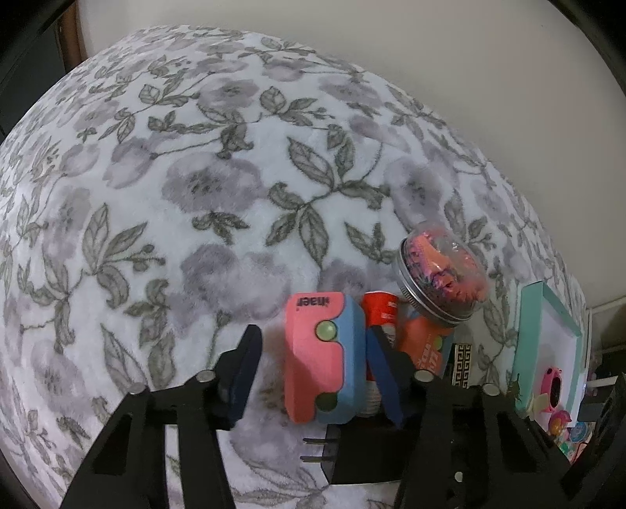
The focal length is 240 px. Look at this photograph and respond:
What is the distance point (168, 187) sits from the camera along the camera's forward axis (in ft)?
0.460

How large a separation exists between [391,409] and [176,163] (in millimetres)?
199

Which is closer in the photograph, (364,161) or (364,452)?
(364,452)

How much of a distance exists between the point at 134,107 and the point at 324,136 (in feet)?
0.663

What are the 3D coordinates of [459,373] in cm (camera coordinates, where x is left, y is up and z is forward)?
(-10.4, -7.3, 13.4)

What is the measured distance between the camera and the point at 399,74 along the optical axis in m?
0.240

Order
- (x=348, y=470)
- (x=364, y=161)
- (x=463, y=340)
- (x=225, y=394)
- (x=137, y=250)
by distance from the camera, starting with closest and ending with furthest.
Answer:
(x=225, y=394) < (x=348, y=470) < (x=137, y=250) < (x=463, y=340) < (x=364, y=161)

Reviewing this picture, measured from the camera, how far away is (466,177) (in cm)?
21.8

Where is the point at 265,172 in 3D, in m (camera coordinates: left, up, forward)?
(0.033, 0.069, 0.160)

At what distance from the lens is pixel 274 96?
0.620 ft

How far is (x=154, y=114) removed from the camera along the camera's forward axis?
15.5 cm

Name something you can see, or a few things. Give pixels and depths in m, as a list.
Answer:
- pink-and-blue block [308, 376]: 0.109 m
- black plug [371, 450]: 0.096 m

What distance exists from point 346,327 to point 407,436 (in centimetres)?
7.1

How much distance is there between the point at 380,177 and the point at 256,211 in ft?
0.343

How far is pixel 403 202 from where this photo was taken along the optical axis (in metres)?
0.180

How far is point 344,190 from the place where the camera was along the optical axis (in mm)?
170

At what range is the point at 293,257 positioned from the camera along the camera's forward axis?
14.7 cm

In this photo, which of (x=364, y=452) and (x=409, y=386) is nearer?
(x=409, y=386)
